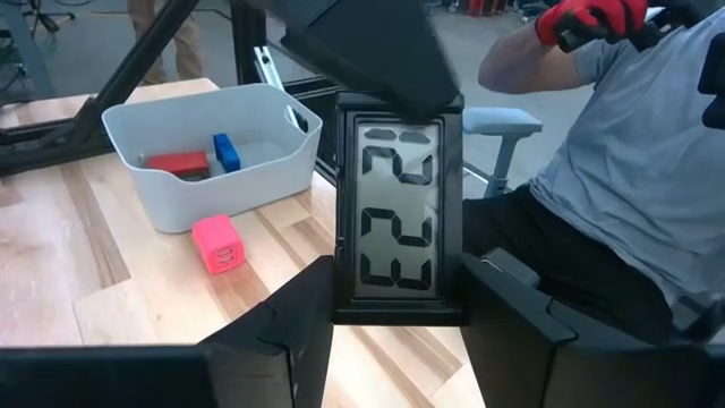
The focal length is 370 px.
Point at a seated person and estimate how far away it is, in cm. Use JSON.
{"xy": [634, 149], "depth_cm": 61.1}
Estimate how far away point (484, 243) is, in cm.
78.4
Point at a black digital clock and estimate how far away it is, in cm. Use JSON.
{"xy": [397, 215], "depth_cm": 9.8}
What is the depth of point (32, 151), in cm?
41.7
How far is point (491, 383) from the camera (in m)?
0.082
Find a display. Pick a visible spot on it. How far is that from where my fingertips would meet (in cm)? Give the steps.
Where the fingertips would meet: at (399, 271), depth ≈ 11.0 cm
Display: at (397, 312), depth ≈ 9.4 cm
Ahead = object depth - fingertip depth = 9.4 - 11.0 = -1.6 cm
Right of the fingertips ≈ -0.2 cm
Down from the fingertips ≈ 0.8 cm
Total distance = √(ahead² + right² + down²) = √((-1.6)² + (-0.2)² + 0.8²) = 1.8 cm
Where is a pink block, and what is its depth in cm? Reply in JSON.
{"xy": [221, 243], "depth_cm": 32.2}
